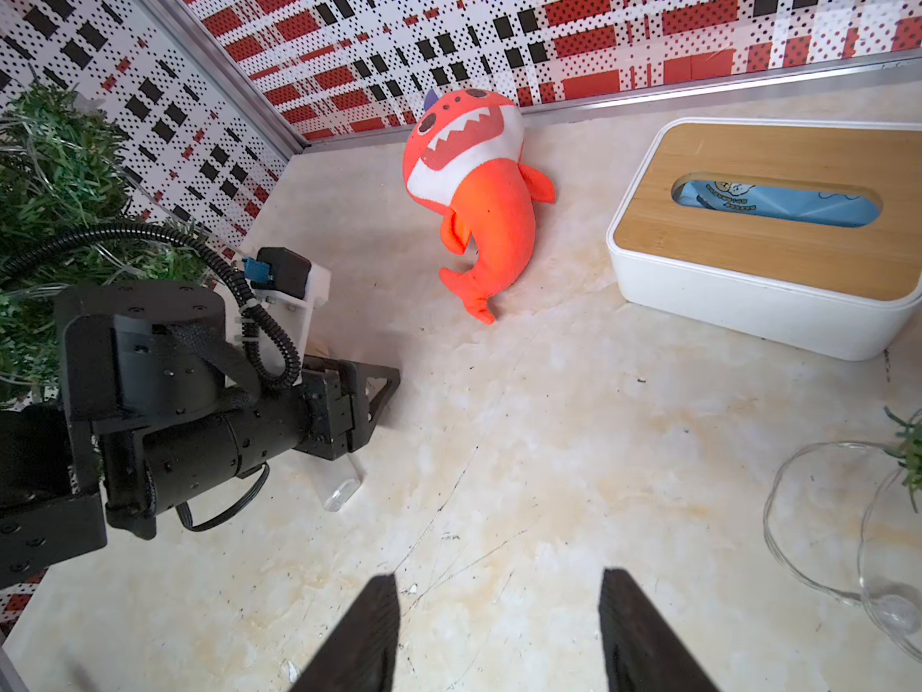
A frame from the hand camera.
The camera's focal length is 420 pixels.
gripper line to the orange plush, vertical (wrist cam) - 6.0 cm up
the orange plush offset from gripper (L/R) - 2.4 cm to the left
fingertips to the orange plush along approach axis - 34.5 cm
